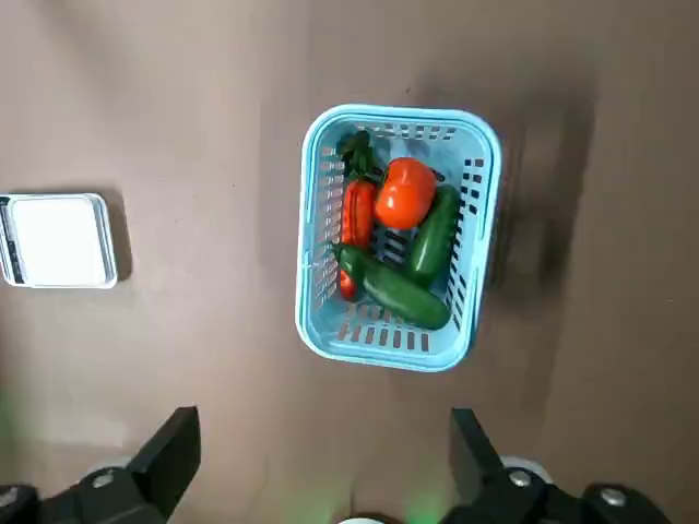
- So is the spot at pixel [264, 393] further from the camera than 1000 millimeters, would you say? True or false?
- False.
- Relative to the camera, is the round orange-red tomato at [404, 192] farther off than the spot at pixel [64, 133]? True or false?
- False.
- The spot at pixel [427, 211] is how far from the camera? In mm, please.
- About 525 millimeters from the camera.
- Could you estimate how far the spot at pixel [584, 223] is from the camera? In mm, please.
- That's 552 millimeters.
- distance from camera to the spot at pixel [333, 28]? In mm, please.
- It's 542 millimeters away.
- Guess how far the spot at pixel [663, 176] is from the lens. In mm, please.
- 525 millimeters or so.
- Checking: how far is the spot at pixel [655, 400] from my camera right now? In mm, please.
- Maybe 593 millimeters.
